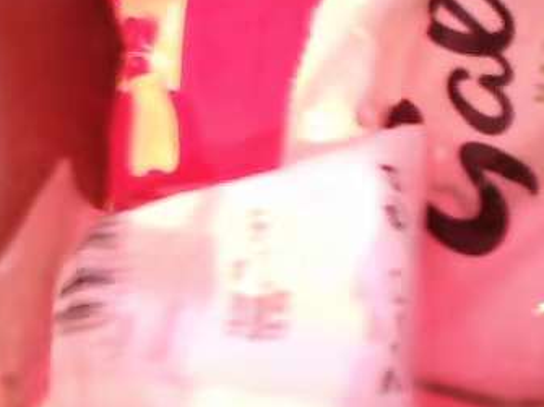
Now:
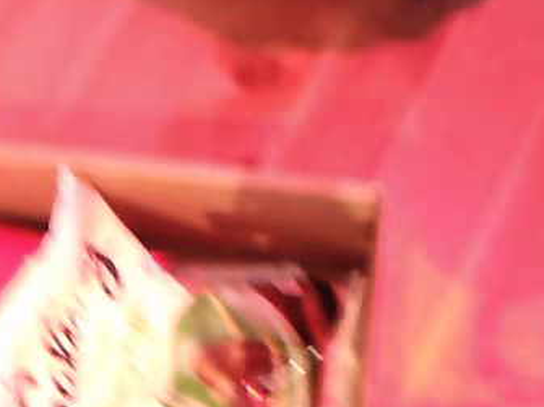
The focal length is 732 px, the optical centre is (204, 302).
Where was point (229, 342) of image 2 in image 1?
out of view
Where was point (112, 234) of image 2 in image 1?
out of view
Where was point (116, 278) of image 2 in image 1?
out of view
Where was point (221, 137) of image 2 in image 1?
out of view
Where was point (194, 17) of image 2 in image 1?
out of view
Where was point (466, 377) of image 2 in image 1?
out of view
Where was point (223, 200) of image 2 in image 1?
out of view
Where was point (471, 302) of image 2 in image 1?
out of view
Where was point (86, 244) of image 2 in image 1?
out of view
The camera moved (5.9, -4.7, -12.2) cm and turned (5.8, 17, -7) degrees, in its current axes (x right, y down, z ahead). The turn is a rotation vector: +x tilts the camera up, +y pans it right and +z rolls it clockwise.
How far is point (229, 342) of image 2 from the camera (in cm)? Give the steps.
Same point in image 1: out of view, so can't triangulate
Estimated depth ≈ 25.7 cm
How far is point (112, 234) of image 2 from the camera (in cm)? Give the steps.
Same point in image 1: out of view, so can't triangulate
Estimated depth ≈ 25.2 cm
